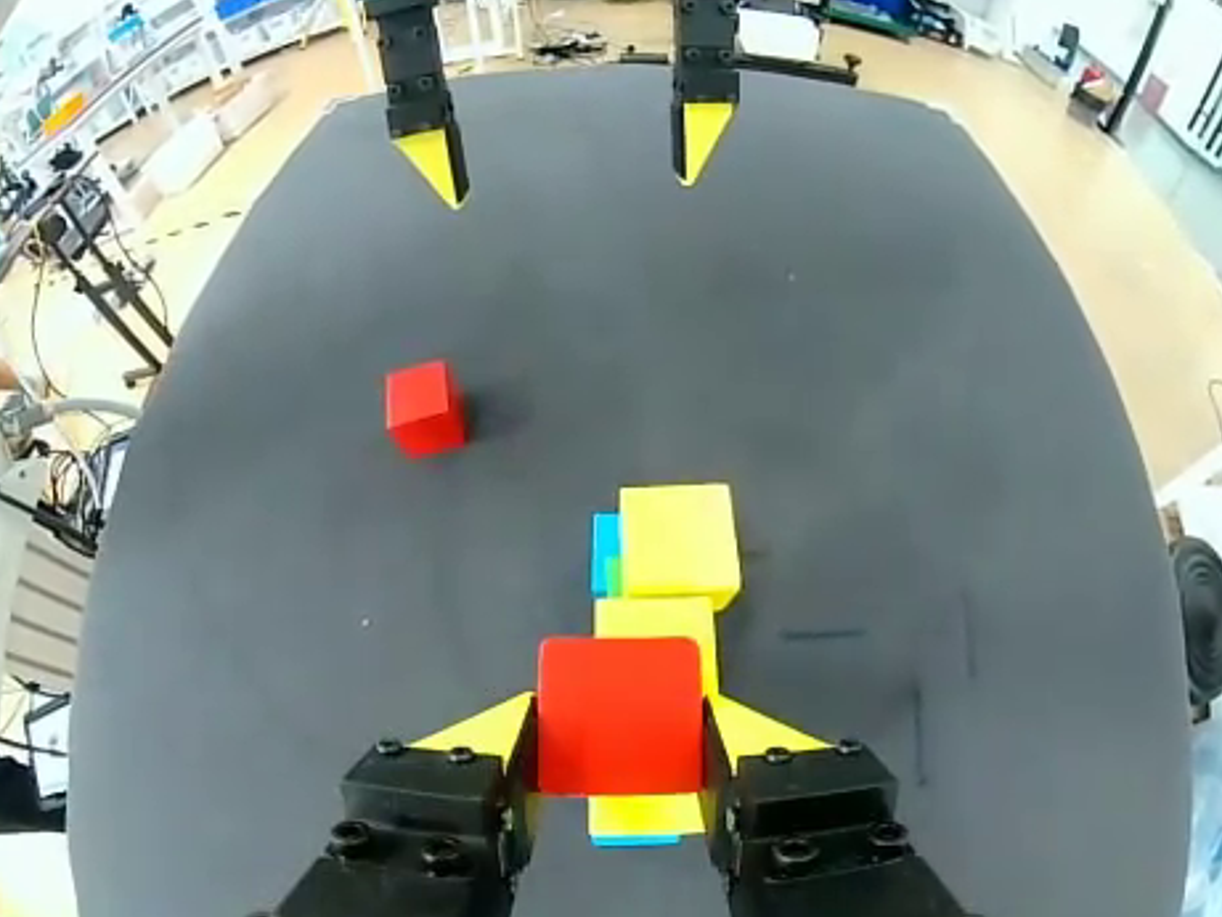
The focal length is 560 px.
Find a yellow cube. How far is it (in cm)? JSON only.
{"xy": [679, 528], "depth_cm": 14.5}
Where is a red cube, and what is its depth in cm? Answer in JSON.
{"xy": [425, 409], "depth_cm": 23.1}
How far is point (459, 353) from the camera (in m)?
0.278
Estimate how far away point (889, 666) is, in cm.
21.5
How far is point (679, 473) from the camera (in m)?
0.251
